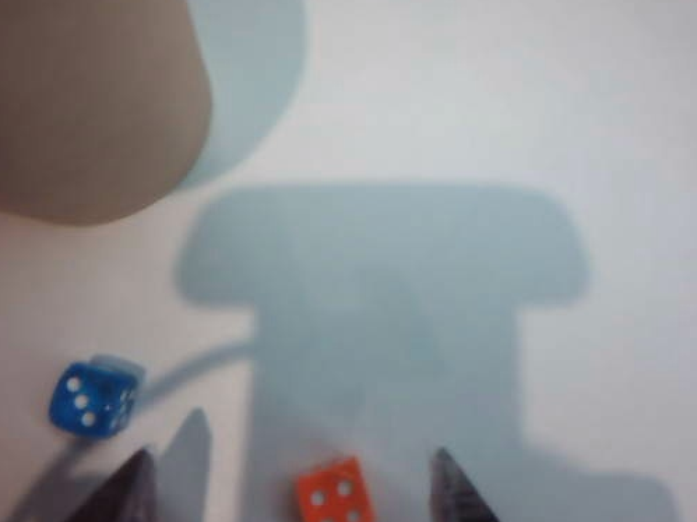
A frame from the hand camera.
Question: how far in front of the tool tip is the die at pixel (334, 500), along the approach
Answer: 8 mm

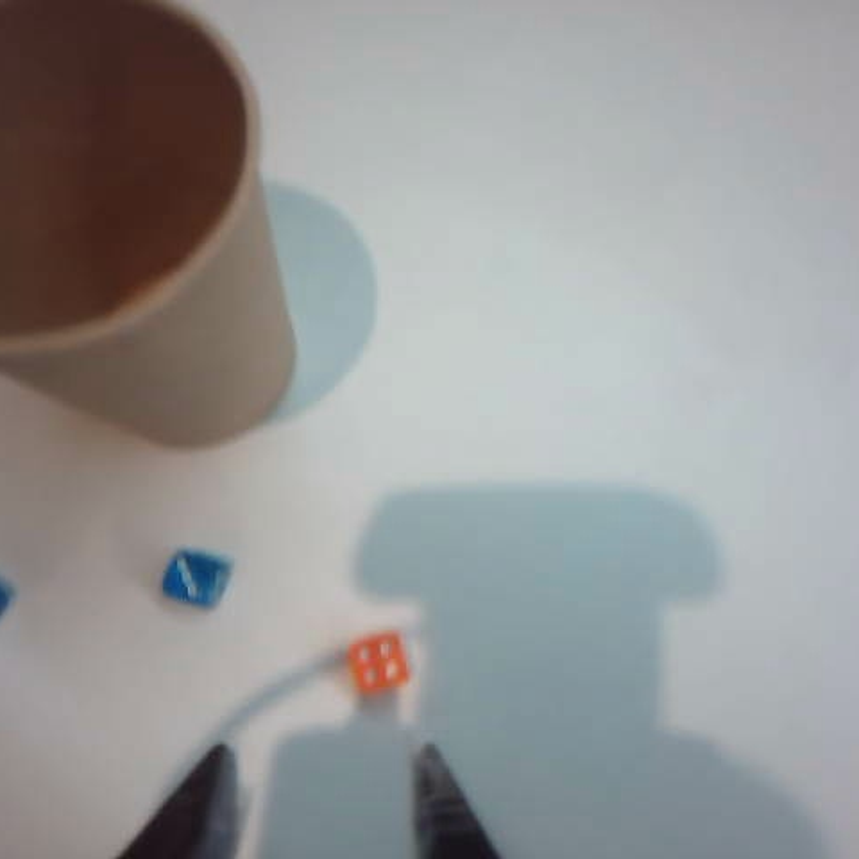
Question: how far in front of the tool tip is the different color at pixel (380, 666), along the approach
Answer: 68 mm

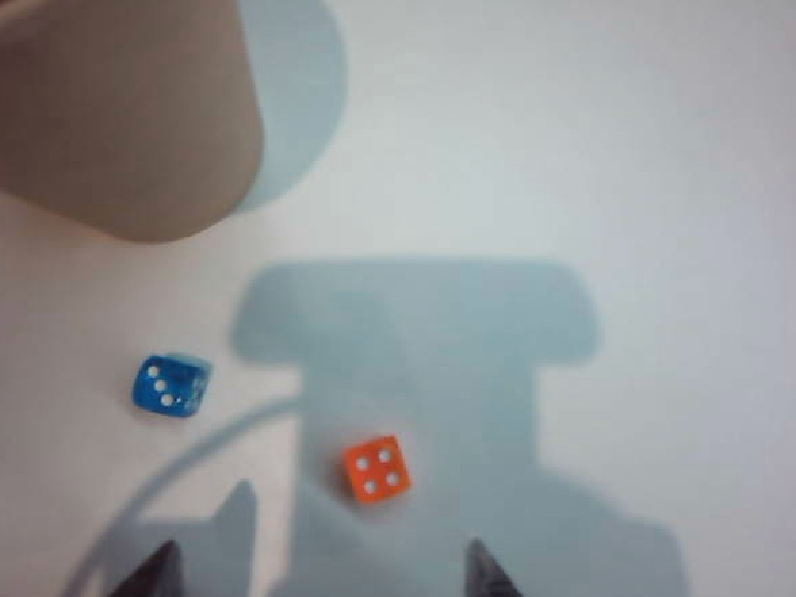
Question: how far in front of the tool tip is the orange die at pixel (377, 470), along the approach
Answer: 31 mm

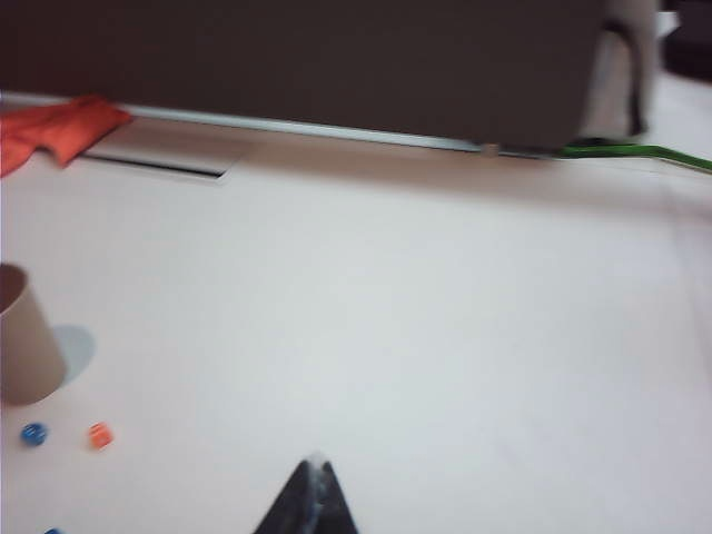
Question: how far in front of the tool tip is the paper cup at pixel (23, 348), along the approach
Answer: 210 mm

